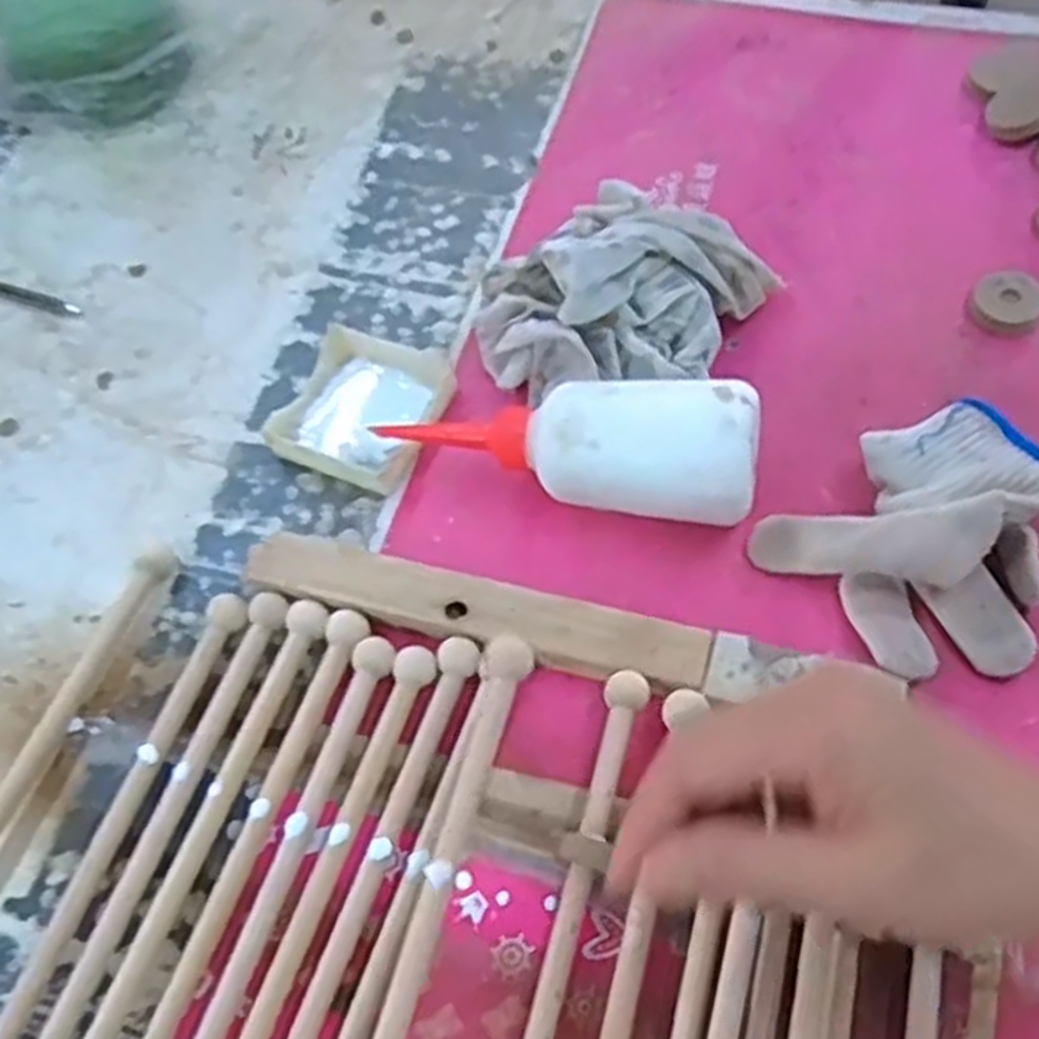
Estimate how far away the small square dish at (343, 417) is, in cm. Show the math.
Opposite edges: (397, 343), (322, 474)
Physical size ≈ 7.6 cm
Size in the image = √((397 - 322)² + (474 - 343)²) = 151 px
Focal length ≈ 1060 px
Distance from the camera = focal length × physical size / size in the image = 1060 × 7.6 / 151 = 53.4 cm
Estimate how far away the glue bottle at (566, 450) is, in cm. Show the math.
Opposite edges: (370, 427), (757, 455)
Physical size ≈ 17.9 cm
Size in the image = √((757 - 370)² + (455 - 427)²) = 388 px
Distance from the camera = focal length × physical size / size in the image = 1060 × 17.9 / 388 = 48.9 cm
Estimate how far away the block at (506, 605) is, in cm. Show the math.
Opposite edges: (248, 558), (706, 667)
Physical size ≈ 20.9 cm
Size in the image = √((706 - 248)² + (667 - 558)²) = 471 px
Distance from the camera = focal length × physical size / size in the image = 1060 × 20.9 / 471 = 47.0 cm
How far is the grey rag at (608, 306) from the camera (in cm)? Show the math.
Opposite edges: (481, 287), (779, 287)
Physical size ≈ 14.7 cm
Size in the image = 779 - 481 = 298 px
Distance from the camera = focal length × physical size / size in the image = 1060 × 14.7 / 298 = 52.3 cm
